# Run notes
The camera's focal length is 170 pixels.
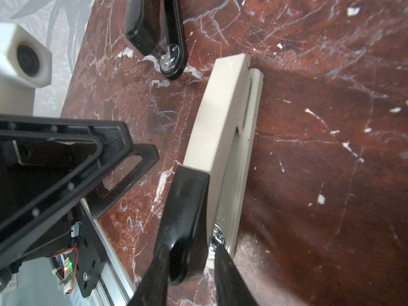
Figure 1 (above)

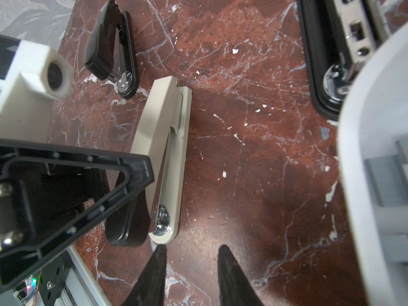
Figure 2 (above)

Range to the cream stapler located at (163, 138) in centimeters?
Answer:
15.5
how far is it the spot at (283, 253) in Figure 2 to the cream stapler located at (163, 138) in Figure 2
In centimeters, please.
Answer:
12.6
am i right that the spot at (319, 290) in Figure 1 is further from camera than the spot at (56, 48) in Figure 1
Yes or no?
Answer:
No.
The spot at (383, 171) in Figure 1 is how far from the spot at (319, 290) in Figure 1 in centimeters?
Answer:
7.4
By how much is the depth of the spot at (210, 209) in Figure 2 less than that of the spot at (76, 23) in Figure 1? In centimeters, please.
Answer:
25.2
